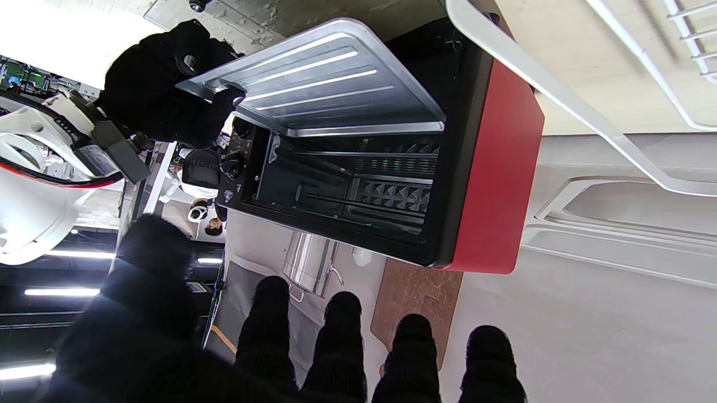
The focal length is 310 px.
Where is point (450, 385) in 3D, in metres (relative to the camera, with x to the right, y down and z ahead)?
(0.166, 0.278, 0.478)

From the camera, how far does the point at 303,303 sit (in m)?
0.723

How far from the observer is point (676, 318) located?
0.327 m

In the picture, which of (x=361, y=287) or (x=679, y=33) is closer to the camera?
(x=679, y=33)

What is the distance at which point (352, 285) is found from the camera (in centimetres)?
62.6

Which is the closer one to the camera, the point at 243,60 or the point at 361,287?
the point at 243,60

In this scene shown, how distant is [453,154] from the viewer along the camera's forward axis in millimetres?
190

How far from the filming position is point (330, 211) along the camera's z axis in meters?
0.452

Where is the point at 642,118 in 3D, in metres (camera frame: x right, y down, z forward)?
(0.312, -0.094, 0.316)

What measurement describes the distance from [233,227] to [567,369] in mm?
975

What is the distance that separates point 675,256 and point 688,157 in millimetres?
110

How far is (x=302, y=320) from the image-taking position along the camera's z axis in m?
0.717

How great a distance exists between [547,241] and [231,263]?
93.6 centimetres

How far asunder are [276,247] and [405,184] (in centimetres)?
56.1

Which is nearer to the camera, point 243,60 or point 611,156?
point 243,60

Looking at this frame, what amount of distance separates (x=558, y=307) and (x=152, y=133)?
52.0 centimetres

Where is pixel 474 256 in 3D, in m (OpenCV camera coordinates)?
(0.095, 0.035, 0.223)

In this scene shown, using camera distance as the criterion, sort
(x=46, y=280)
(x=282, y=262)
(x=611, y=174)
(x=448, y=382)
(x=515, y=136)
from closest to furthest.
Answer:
(x=515, y=136), (x=611, y=174), (x=448, y=382), (x=282, y=262), (x=46, y=280)

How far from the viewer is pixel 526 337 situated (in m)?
0.421

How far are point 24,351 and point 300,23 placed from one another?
4366 millimetres

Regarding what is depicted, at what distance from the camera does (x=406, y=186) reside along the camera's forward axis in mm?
408

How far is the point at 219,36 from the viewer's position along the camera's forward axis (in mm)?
341

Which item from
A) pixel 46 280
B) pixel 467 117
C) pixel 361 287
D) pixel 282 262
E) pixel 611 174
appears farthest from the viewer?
pixel 46 280
